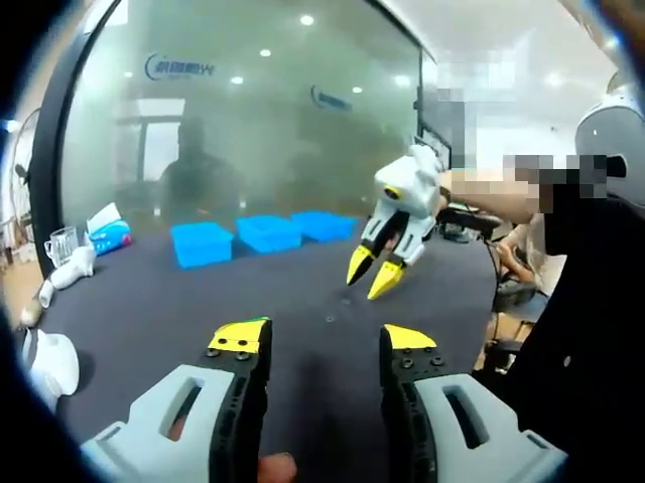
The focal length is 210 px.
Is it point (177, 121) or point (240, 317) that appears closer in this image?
point (240, 317)

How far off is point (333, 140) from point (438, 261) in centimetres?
65.0

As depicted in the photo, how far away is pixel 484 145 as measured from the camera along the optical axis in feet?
3.730

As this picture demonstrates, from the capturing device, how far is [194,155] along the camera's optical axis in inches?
20.16

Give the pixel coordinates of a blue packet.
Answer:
(109, 237)

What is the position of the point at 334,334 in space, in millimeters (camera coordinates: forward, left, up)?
(222, -5, -112)

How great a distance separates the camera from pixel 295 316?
25.1 cm

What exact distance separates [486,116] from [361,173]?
1.121 metres

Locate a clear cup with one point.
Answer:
(59, 245)

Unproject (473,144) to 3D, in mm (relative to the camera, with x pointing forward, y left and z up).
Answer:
(1172, -1022, 641)

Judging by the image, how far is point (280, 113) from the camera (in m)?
0.663

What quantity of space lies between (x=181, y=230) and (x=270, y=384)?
0.407 metres

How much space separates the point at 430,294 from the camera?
317mm

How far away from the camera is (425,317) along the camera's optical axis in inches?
10.01

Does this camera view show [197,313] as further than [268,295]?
No

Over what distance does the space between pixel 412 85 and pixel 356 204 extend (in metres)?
1.034

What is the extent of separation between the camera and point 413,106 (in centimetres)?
110.2

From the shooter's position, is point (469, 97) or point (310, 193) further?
point (469, 97)

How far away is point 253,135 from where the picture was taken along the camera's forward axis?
2.048 ft

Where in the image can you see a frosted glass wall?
(252, 111)
